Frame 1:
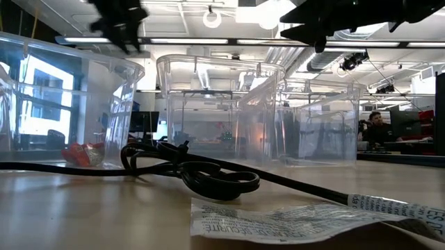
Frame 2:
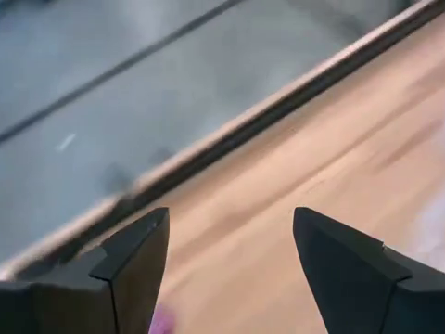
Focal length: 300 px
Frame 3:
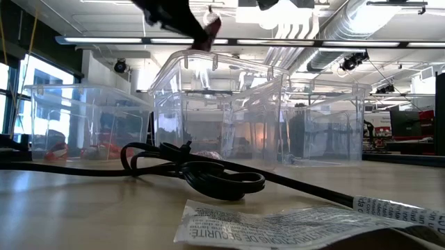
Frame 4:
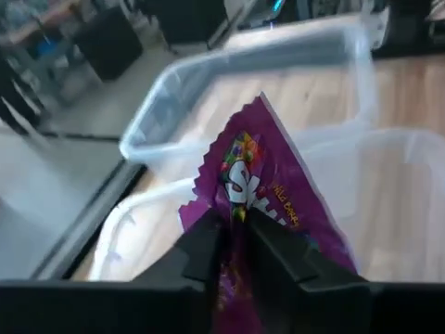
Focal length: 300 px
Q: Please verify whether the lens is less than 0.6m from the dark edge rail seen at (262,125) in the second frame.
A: Yes.
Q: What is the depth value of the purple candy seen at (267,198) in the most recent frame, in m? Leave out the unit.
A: 0.105
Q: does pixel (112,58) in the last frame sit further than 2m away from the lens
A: Yes.
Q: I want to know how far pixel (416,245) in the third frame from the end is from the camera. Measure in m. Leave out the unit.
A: 0.353
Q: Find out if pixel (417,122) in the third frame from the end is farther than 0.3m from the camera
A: Yes.
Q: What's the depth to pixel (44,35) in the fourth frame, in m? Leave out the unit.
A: 3.098
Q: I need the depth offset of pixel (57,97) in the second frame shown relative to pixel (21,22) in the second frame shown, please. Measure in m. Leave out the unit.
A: -0.428
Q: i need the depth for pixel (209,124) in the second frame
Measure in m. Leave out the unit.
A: 1.552
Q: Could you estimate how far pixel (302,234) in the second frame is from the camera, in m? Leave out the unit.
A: 0.099
